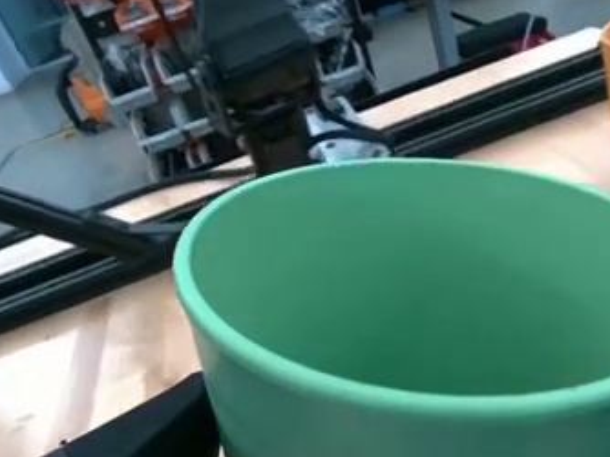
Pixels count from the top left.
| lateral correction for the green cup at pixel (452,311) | right |
